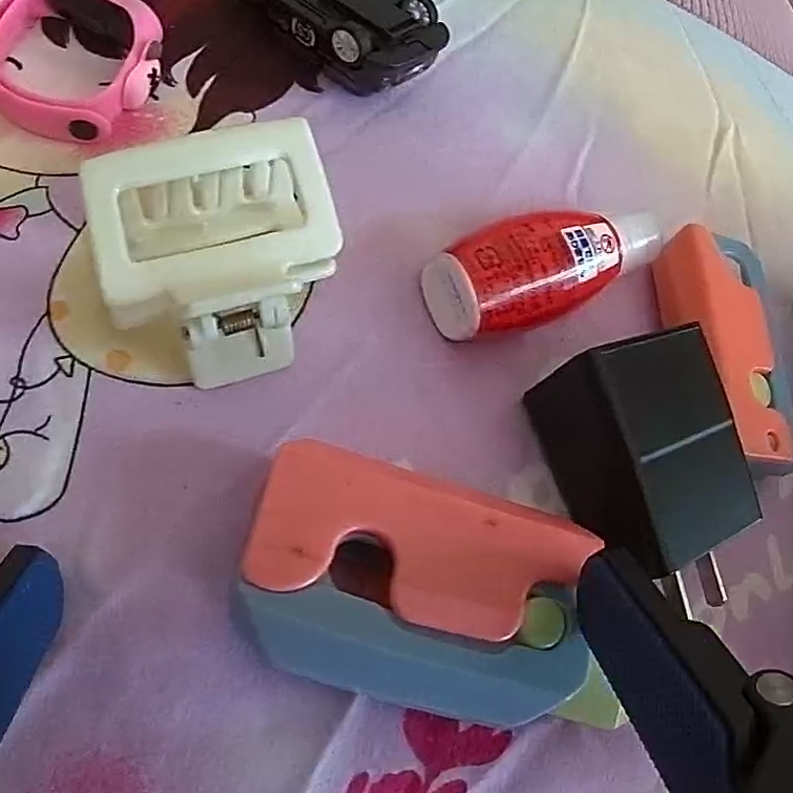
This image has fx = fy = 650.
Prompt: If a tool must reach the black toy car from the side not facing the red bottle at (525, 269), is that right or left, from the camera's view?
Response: left

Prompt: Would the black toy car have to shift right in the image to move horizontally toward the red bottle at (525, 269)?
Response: yes

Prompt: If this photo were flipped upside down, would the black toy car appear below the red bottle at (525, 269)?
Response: yes

